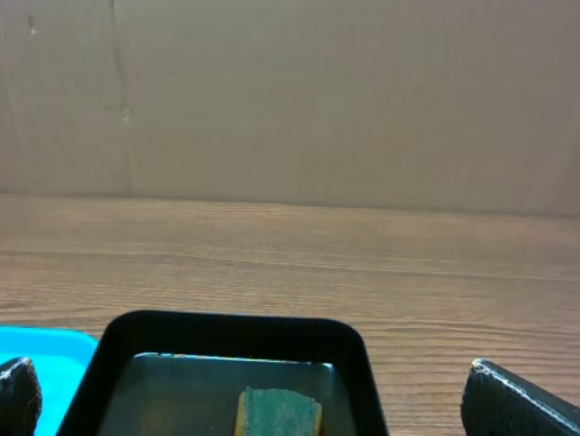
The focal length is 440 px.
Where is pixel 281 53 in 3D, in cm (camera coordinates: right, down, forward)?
(-1.1, -20.5, 55.5)

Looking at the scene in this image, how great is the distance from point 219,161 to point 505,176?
0.405 metres

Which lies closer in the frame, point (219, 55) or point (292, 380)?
point (292, 380)

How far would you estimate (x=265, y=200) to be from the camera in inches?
25.49

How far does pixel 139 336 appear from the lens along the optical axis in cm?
33.2

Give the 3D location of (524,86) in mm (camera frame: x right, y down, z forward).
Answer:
(299, -168, 596)

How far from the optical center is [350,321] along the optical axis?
0.411 m

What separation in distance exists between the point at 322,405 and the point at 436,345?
0.130 m

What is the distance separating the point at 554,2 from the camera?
55.1cm

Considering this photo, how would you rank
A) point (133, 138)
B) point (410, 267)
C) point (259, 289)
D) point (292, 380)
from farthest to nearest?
point (133, 138) > point (410, 267) > point (259, 289) > point (292, 380)

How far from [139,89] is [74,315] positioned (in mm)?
312

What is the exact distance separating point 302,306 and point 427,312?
12.0 cm

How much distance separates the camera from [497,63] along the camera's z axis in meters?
0.579

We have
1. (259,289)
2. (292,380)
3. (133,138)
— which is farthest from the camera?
(133,138)

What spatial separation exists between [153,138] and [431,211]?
41.1 centimetres

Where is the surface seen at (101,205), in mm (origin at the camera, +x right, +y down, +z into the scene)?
(-263, -17, 595)

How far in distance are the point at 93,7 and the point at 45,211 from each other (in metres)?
0.268

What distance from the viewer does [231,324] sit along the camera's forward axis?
1.099 feet

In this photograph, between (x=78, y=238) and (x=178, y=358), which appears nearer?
(x=178, y=358)

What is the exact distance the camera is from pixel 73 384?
306 millimetres

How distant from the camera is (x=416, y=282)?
19.06 inches

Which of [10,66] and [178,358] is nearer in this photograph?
[178,358]

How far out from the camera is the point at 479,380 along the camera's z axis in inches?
3.62
